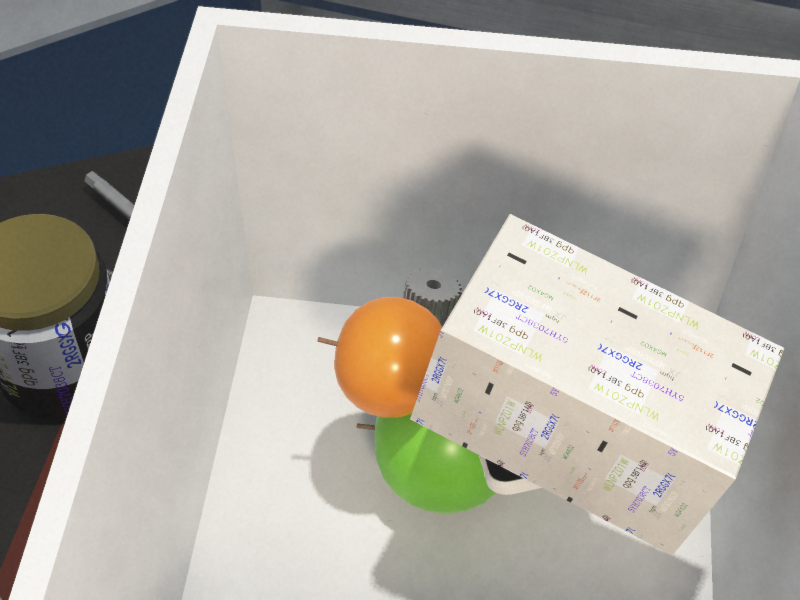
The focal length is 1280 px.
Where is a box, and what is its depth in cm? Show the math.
Pixel: (596, 385)
Edges: (451, 313), (742, 458)
Span in pixels = √((742 - 451)² + (458 - 313)²) = 325 px
Real span ≈ 12.8 cm
Distance = focal length × real span / span in pixels = 1280 × 12.8 / 325 = 50.4 cm
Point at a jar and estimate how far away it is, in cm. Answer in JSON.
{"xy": [46, 310], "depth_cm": 65.7}
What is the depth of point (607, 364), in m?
0.515
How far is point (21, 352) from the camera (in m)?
0.675
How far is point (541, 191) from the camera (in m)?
0.681
